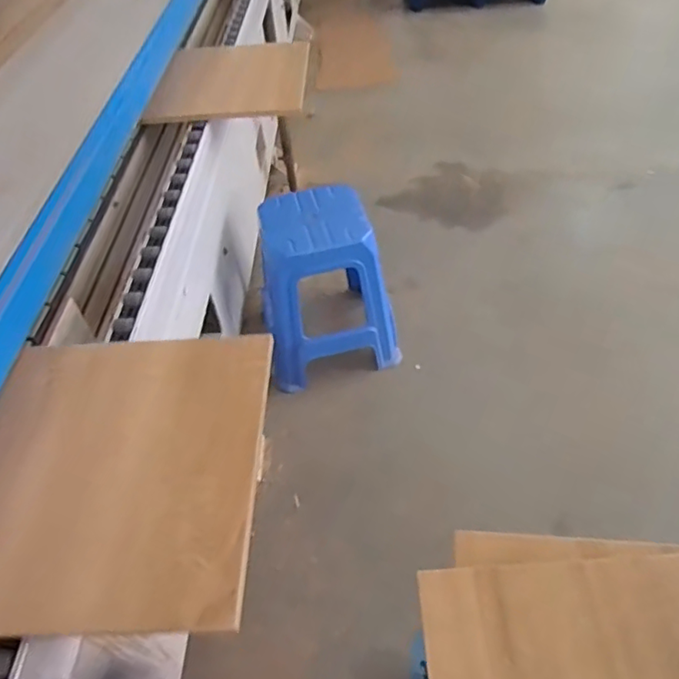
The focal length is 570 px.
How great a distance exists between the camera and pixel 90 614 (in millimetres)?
487

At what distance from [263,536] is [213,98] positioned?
3.220ft

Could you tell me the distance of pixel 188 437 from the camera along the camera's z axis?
0.594 meters

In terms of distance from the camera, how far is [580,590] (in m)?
0.584

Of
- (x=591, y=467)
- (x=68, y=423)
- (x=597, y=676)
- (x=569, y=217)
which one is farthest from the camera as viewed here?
(x=569, y=217)

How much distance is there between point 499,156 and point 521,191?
8.51 inches

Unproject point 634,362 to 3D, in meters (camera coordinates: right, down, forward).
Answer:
(0.875, 0.070, 1.648)

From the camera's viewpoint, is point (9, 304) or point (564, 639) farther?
point (9, 304)

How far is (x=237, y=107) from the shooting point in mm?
1117

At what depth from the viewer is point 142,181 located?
1080mm

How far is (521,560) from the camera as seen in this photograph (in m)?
0.617

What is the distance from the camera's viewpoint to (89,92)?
3.146 feet

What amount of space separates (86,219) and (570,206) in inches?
70.39

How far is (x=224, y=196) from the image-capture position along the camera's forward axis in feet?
5.294

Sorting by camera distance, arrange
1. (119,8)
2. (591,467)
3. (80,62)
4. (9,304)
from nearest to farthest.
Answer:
(9,304)
(80,62)
(119,8)
(591,467)

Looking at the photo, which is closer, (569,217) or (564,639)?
(564,639)

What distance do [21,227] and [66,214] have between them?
0.116 metres

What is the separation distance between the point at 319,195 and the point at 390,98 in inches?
36.78

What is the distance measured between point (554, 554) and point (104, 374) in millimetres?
546

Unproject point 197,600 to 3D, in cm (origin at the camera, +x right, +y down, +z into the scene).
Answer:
(-11.9, 22.1, 47.9)

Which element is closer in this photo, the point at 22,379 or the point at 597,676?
the point at 597,676

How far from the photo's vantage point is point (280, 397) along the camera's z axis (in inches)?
63.71

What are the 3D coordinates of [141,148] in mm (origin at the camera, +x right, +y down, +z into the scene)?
(-366, -355, 1084)
